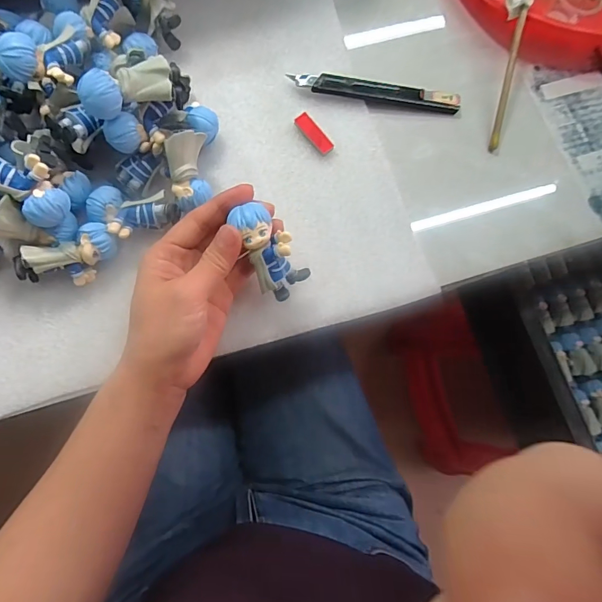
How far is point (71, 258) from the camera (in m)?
0.27
